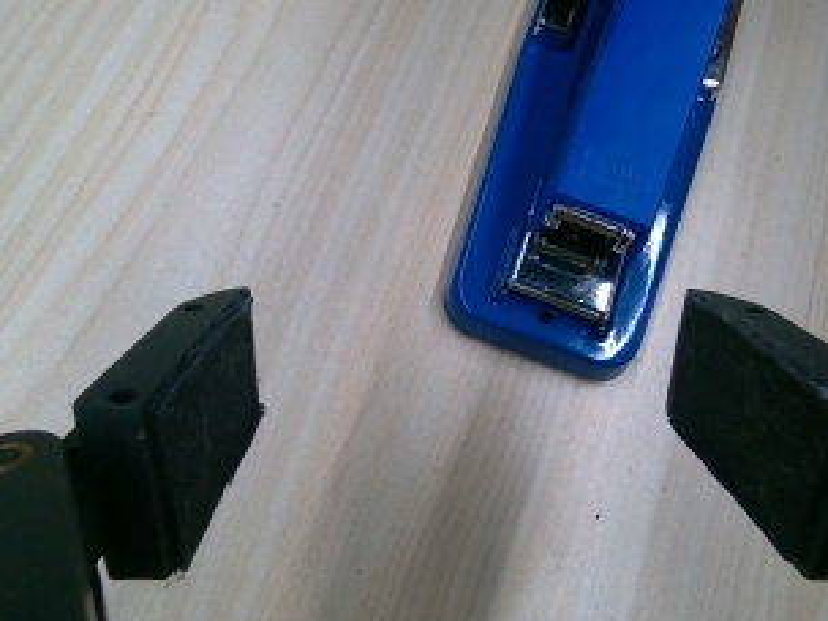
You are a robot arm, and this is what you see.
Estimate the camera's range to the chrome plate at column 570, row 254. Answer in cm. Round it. 14
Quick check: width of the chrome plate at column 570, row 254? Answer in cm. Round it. 2
